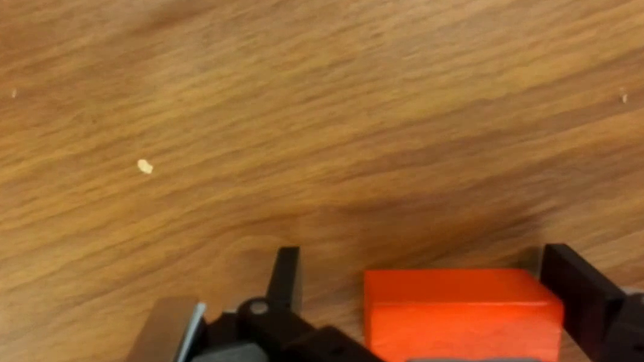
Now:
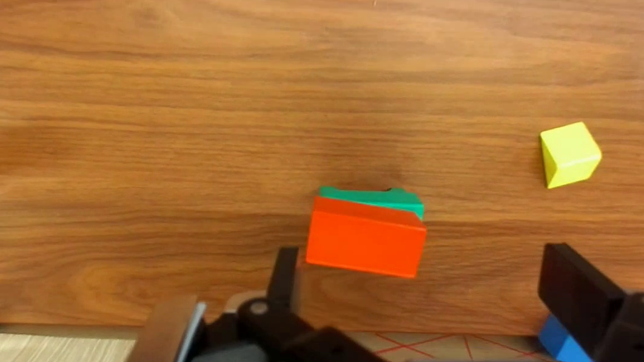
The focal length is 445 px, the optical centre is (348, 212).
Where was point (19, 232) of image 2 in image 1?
out of view
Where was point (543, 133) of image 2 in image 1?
out of view
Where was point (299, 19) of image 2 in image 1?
[480, 182]
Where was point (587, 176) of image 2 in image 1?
out of view
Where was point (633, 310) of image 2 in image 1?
on the gripper
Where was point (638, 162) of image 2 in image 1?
out of view
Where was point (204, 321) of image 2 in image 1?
on the gripper
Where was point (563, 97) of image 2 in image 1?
out of view
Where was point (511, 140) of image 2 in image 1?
out of view
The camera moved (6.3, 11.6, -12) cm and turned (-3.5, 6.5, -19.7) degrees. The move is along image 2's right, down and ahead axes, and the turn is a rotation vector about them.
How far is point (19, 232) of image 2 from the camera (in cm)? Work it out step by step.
In image 1: out of view, so can't triangulate
Depth ≈ 32.2 cm
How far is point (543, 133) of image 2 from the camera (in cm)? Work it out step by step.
In image 1: out of view, so can't triangulate
Depth ≈ 30.1 cm
